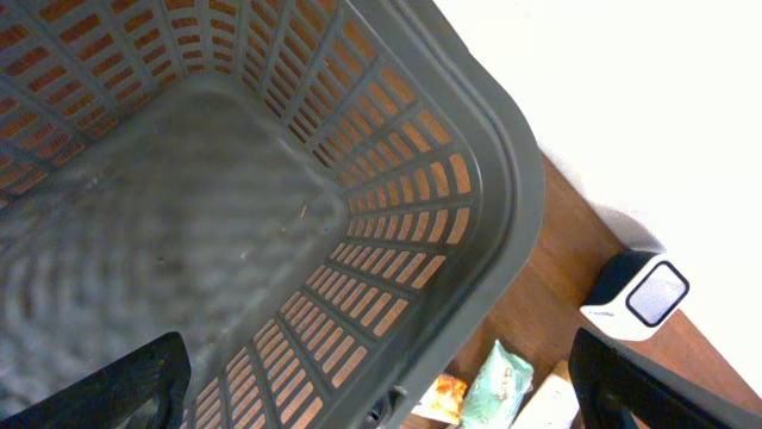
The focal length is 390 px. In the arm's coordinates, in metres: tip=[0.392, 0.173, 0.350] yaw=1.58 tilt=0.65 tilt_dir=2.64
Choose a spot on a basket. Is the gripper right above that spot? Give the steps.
Basket: pixel (270, 167)
Spot straight below the gripper: (269, 275)
Error right in the picture ≈ -0.003 m
Error up in the picture ≈ 0.116 m
Picture right, in the arm's axes = (cos(yaw), sin(yaw)) = (cos(1.58), sin(1.58)) = (-0.009, 1.000)
Picture up, in the arm's axes = (-sin(yaw), cos(yaw)) = (-1.000, -0.009)
Move = error right × picture right + error up × picture up = -0.003 × (-0.009, 1.000) + 0.116 × (-1.000, -0.009) = (-0.116, -0.004) m
Target = tip + move = (0.392, 0.173) + (-0.116, -0.004) = (0.276, 0.169) m
Length of the move = √((-0.116)² + (-0.004)²) = 0.116 m
Lined up (within 0.02 m)? 0.116 ≥ 0.02, so no
